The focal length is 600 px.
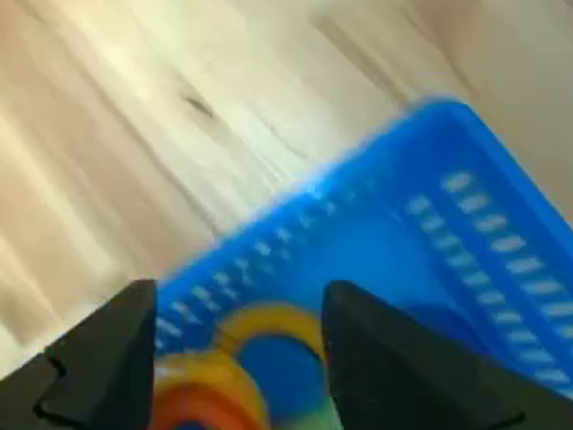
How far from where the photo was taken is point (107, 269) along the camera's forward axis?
0.661ft

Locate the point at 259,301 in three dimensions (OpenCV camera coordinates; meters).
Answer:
(-0.010, 0.029, 0.201)

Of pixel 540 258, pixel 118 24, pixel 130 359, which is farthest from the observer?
pixel 118 24

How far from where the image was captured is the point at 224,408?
6.86 inches

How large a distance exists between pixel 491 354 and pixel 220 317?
0.299 feet

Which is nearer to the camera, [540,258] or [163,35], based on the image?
[540,258]

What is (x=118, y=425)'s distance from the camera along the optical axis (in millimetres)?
71

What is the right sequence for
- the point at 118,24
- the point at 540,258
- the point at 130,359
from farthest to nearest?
the point at 118,24 → the point at 540,258 → the point at 130,359

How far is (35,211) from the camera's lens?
0.664 ft

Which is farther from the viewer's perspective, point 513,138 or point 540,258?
point 513,138

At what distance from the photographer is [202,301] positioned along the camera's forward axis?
0.17m

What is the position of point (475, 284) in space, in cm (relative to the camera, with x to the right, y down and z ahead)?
(5.8, 2.2, 20.0)

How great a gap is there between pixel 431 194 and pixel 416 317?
44 millimetres

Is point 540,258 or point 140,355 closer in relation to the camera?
point 140,355

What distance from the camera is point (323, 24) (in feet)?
0.73

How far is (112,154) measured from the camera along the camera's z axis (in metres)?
0.21

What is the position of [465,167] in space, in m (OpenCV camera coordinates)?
(0.047, -0.013, 0.169)

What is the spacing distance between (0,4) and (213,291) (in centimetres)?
14.3

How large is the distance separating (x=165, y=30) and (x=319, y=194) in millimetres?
106

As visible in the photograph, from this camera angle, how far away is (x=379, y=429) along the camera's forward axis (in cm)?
8.5

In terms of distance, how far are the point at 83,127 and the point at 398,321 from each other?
15.6 cm

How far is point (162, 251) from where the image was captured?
20.4 centimetres
